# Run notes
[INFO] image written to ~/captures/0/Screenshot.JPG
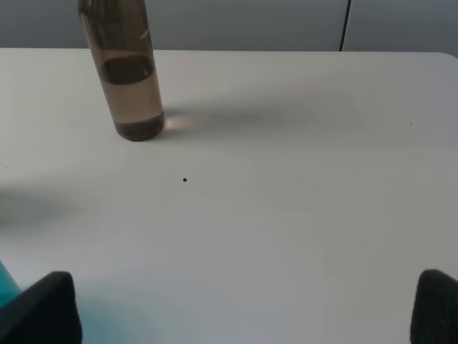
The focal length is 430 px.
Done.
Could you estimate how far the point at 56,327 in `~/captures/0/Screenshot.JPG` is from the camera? 4.4in.
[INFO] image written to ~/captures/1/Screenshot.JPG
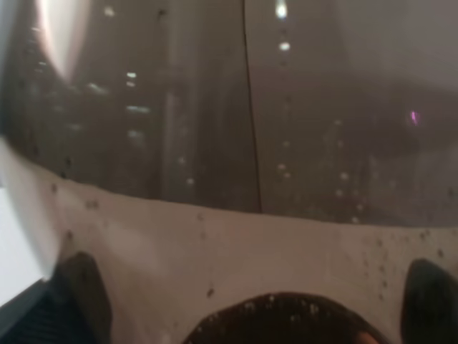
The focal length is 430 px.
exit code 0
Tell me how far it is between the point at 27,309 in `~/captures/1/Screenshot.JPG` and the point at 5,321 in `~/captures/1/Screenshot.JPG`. 0.3in.
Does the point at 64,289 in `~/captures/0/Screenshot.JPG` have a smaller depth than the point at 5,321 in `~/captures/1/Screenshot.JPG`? No.
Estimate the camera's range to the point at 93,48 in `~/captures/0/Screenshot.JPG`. 15.7in.
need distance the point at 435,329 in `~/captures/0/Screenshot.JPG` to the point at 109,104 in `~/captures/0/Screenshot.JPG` 15.9in.
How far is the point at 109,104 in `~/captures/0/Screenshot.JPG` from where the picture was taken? 18.0in.
